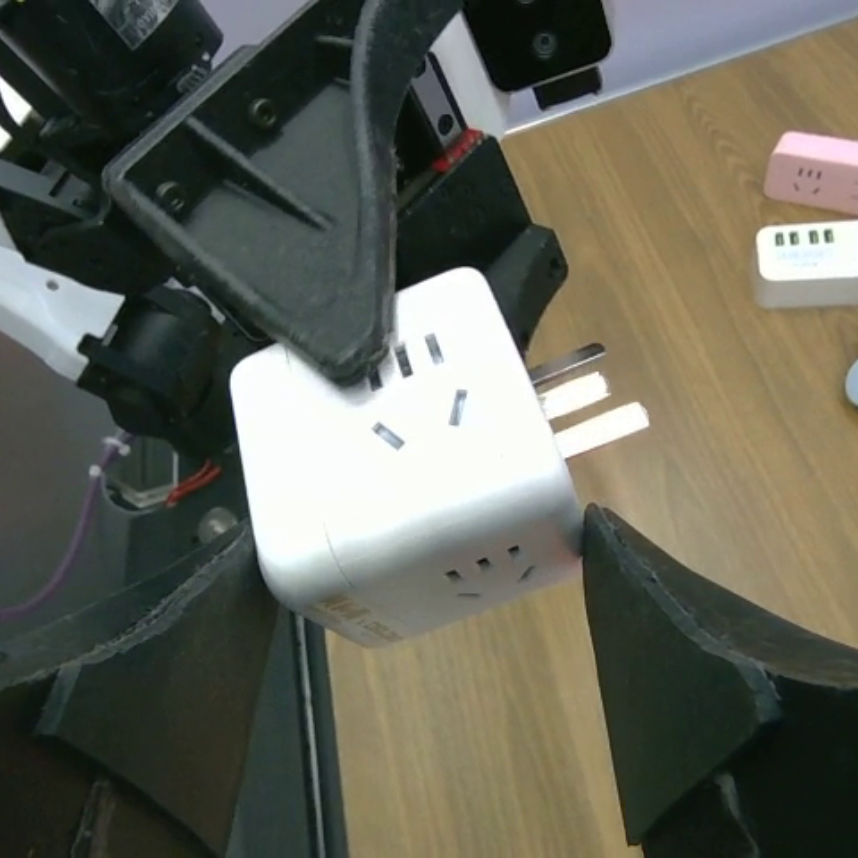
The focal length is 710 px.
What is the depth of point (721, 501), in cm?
44.1
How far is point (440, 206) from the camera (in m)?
0.221
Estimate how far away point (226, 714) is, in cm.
11.3
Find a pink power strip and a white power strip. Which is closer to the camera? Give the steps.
Pink power strip: pixel (833, 174), depth ≈ 49.6 cm
White power strip: pixel (412, 499), depth ≈ 12.3 cm
Depths: 12.3 < 49.6
Closer to the camera: white power strip
